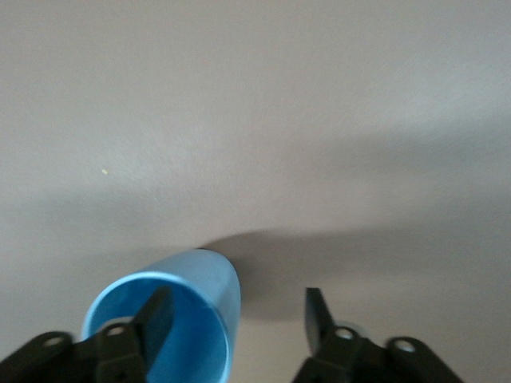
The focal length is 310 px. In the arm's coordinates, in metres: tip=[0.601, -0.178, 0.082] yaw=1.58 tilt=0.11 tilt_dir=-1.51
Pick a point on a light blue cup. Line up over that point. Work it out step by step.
Light blue cup: pixel (210, 281)
Going straight down, the gripper lands at: (257, 261)
Gap right in the picture ≈ -0.018 m
Gap up in the picture ≈ 0.013 m (as if seen from straight overhead; perspective puts the point's pixel below the landing spot)
Picture right, in the arm's axes = (cos(yaw), sin(yaw)) = (cos(1.58), sin(1.58)) = (-0.009, 1.000)
Picture up, in the arm's axes = (-sin(yaw), cos(yaw)) = (-1.000, -0.009)
Move = gap right * picture right + gap up * picture up = -0.018 * (-0.009, 1.000) + 0.013 * (-1.000, -0.009) = (-0.013, -0.018) m
New position = tip + move = (0.601, -0.178) + (-0.013, -0.018) = (0.588, -0.196) m
Distance to move = sqrt((-0.013)^2 + (-0.018)^2) = 0.022 m
Lined up before moving (within 0.02 m)? 0.022 >= 0.02, so no
